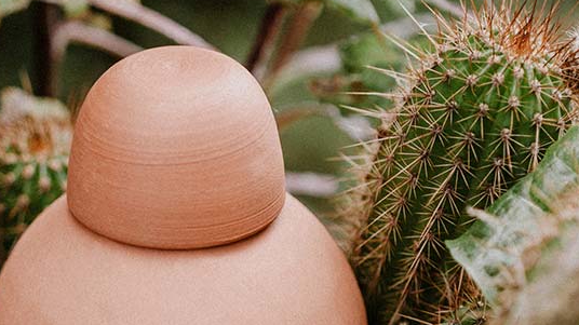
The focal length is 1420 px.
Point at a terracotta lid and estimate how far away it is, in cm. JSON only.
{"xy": [175, 152], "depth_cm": 60.0}
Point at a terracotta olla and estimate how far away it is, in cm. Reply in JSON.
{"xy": [176, 319], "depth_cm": 59.8}
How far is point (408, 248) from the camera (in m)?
0.68
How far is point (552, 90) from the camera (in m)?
0.63
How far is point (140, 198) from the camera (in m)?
0.60
